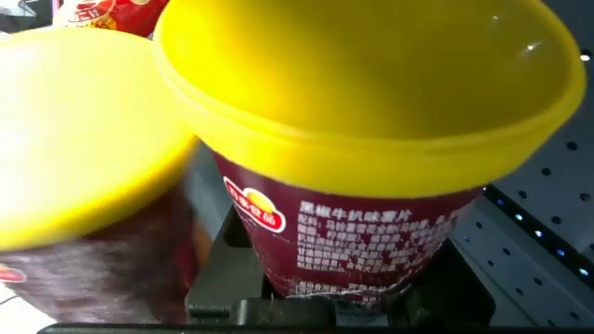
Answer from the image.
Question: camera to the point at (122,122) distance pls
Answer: 0.075 metres.

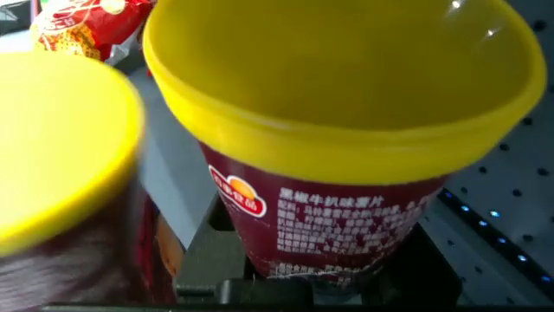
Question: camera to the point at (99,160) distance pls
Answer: 0.072 metres.

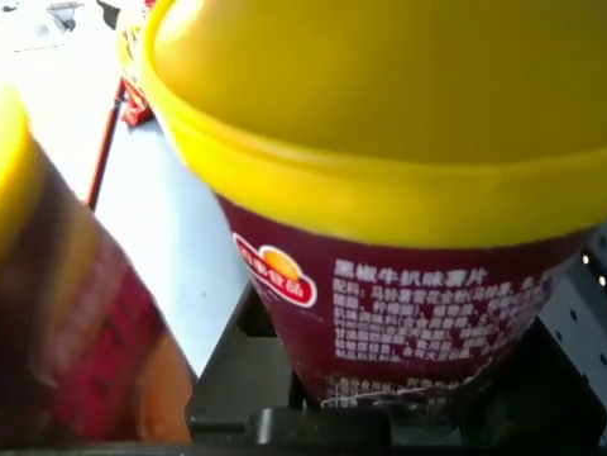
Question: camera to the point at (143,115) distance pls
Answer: 0.428 metres.

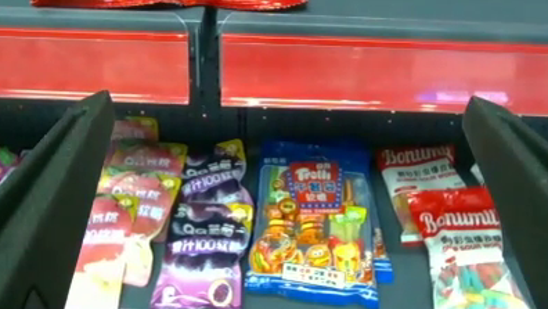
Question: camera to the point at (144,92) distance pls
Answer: 0.241 metres.

